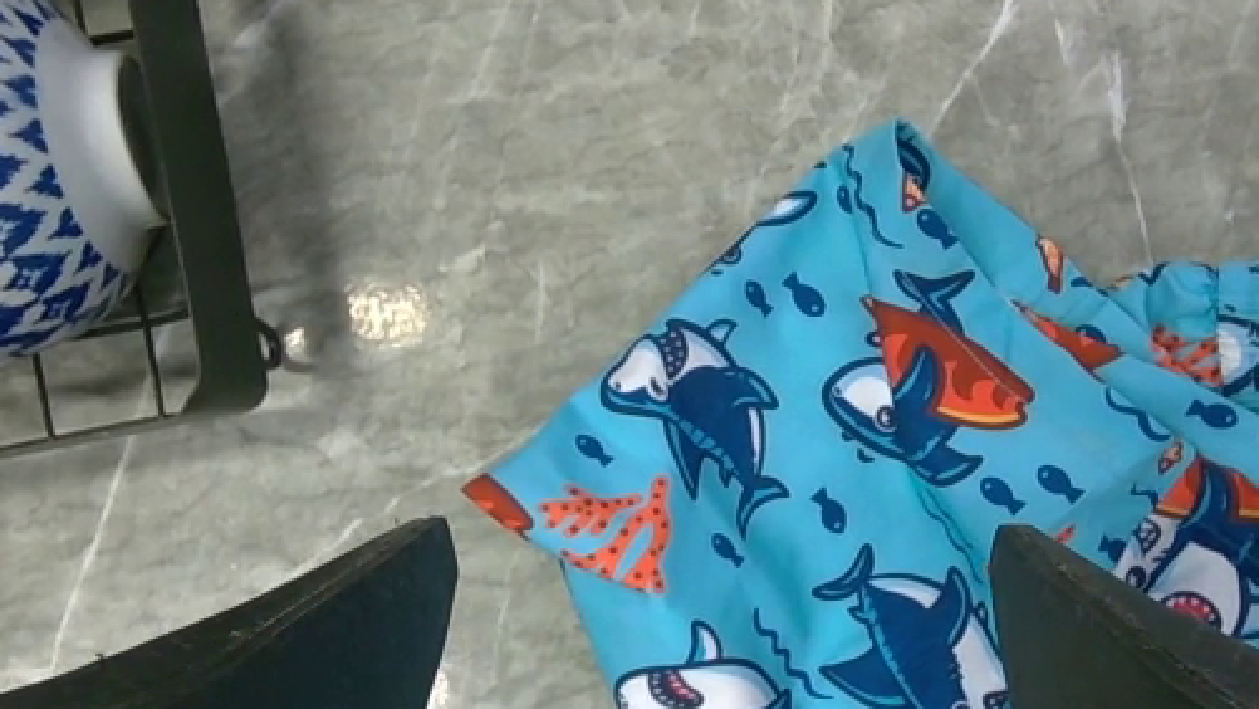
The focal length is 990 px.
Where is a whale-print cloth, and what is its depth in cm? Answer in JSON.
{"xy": [772, 496], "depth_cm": 34.7}
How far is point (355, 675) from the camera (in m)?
0.11
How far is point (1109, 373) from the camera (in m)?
0.31
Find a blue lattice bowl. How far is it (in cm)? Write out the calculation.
Location: (41, 212)
Endpoints: (43, 1), (43, 345)
Apparent span = 345 − 1 = 344 px
Physical span ≈ 9.2 cm
Depth = focal length × physical span ÷ apparent span = 990 × 9.2 ÷ 344 = 26.5 cm
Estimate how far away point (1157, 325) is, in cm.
32.9
